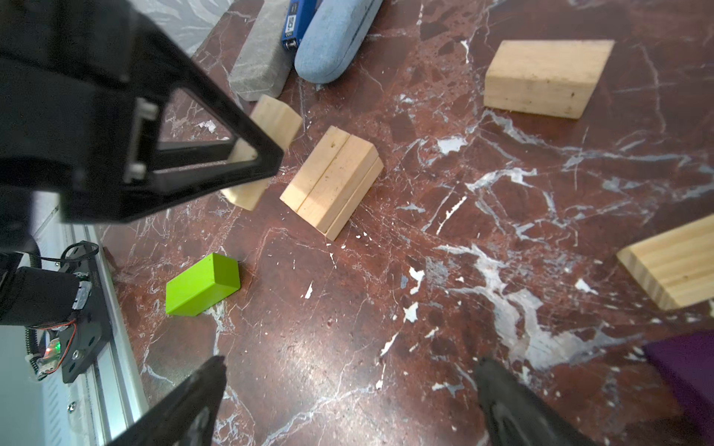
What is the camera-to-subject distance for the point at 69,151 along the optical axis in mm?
63

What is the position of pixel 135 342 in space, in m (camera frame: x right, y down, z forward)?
(-0.233, 0.121, 0.276)

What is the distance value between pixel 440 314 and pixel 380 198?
0.09 metres

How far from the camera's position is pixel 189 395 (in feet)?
0.24

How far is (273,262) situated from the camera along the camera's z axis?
0.23 meters

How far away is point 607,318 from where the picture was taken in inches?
5.08

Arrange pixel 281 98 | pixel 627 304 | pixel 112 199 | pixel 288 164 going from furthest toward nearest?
1. pixel 281 98
2. pixel 288 164
3. pixel 627 304
4. pixel 112 199

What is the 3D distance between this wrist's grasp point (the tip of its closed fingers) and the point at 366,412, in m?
0.09

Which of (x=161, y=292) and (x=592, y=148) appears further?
(x=161, y=292)

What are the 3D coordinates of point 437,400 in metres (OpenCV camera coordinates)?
(0.053, 0.096, 0.147)

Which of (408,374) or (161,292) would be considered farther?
(161,292)

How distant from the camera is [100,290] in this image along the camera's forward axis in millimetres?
328

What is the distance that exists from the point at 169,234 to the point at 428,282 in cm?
31.8

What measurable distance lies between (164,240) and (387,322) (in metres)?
0.30

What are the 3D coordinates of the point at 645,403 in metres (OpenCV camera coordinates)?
(0.136, 0.076, 0.115)

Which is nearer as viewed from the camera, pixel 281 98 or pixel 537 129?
pixel 537 129

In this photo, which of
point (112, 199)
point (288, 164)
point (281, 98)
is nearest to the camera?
point (112, 199)

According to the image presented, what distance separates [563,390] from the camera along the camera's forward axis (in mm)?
127

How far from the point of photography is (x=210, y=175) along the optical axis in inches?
4.52

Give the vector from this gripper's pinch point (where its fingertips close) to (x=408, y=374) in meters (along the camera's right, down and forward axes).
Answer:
(0.039, 0.037, 0.063)

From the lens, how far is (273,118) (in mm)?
139

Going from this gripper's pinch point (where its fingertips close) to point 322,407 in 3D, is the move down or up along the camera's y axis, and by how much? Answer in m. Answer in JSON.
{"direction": "down", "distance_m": 0.067}

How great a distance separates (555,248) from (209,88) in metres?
0.19

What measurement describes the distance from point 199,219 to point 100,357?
0.607 ft

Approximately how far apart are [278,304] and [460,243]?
0.498 ft

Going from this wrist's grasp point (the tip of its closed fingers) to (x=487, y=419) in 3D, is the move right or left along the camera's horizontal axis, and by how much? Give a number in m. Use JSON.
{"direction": "right", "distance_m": 0.049}

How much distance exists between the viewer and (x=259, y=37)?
31.9cm
